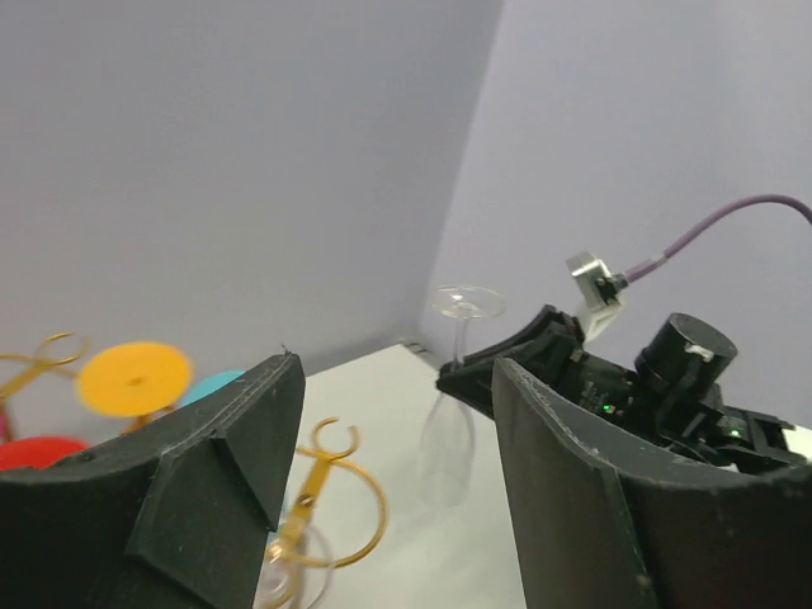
How far forward of the tool tip is the stem located at <463, 320>, along the tool axis, in cm?
=> 17.3 cm
The stem located at <463, 320>, relative to the gripper: left side or right side?
=> right
